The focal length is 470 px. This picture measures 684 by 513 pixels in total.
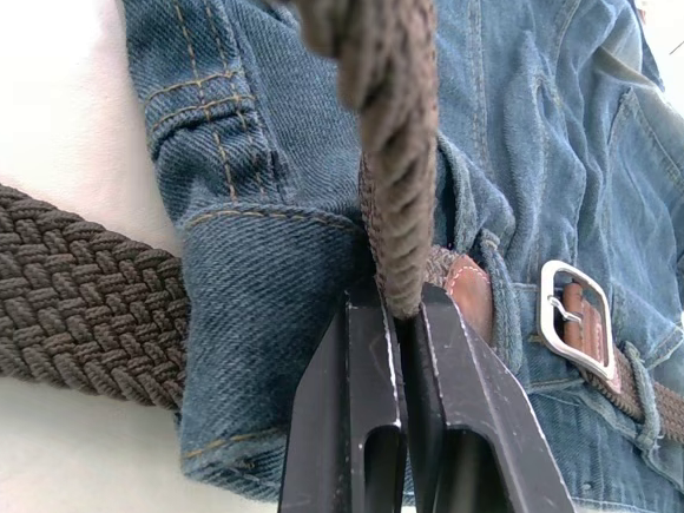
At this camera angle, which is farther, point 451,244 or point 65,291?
point 451,244

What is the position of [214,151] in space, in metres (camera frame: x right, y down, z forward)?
(-0.027, -0.022, 0.096)

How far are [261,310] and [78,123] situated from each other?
0.053 m

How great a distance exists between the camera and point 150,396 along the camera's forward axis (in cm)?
8.2

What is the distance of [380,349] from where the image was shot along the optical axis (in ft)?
0.218

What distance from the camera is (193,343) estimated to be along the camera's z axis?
0.082 metres

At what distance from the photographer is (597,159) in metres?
0.272

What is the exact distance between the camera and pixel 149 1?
3.94 inches

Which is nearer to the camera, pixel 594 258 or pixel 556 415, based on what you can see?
pixel 556 415

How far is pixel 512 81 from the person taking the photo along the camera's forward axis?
8.57 inches

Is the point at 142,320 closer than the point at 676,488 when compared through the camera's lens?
Yes

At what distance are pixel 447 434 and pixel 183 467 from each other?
0.154 ft

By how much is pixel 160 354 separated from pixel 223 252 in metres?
0.022

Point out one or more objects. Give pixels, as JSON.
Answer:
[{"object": "belt", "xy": [390, 157]}]

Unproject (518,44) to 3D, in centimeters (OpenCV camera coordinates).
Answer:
(9.1, -11.0, 23.6)

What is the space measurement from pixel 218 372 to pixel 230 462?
0.050 ft

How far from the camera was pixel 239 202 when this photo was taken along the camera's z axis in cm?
9.5

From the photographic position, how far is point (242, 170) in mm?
96
